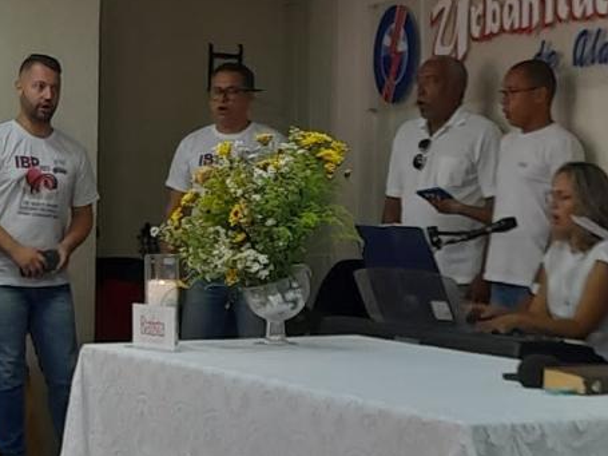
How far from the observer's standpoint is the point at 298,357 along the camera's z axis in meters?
3.15

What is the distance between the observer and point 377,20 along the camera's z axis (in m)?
7.24

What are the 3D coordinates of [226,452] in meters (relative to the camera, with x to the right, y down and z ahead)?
(-0.14, 0.42, 2.85)

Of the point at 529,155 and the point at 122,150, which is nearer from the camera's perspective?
the point at 529,155

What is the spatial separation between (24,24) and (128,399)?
3645mm

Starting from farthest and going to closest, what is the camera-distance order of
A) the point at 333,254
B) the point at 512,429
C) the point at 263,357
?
the point at 333,254 → the point at 263,357 → the point at 512,429

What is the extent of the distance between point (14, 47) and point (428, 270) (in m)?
2.44

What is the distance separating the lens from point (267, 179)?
341 centimetres

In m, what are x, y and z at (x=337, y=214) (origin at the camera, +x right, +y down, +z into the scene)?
(0.08, -0.03, 3.52)

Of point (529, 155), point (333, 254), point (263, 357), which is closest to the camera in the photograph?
point (263, 357)

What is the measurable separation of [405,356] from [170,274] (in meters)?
0.59

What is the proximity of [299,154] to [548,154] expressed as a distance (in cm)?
235

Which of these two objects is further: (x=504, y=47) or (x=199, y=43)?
(x=199, y=43)

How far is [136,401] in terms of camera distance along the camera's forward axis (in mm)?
3233

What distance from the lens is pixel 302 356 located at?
10.5 ft

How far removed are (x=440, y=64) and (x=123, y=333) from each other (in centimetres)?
194

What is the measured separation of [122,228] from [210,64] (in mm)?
990

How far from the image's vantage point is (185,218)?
3.48 meters

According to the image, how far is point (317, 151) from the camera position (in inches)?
138

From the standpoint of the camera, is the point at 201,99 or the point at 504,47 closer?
the point at 504,47

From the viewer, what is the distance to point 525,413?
2247mm

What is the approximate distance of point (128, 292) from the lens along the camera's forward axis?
7.09 m

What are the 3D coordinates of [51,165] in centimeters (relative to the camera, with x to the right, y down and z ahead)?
(-101, -25, 608)
